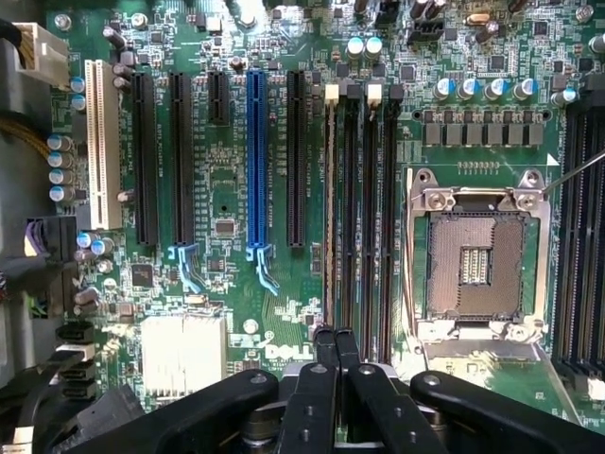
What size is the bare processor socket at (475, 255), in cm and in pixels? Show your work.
Actual size: about 5.7 cm
Opposite edges: (473, 319), (477, 212)
Apparent size = sqrt((477 - 473)^2 + (319 - 212)^2) = 107 px
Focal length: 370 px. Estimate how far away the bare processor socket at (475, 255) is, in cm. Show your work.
Depth = focal length * actual size / apparent size = 370 * 5.7 / 107 = 19.7 cm
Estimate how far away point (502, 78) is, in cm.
19.0
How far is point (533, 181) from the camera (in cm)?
19.4
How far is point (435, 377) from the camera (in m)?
0.104
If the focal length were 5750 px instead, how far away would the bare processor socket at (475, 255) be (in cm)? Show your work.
Depth = focal length * actual size / apparent size = 5750 * 5.7 / 107 = 306.3 cm
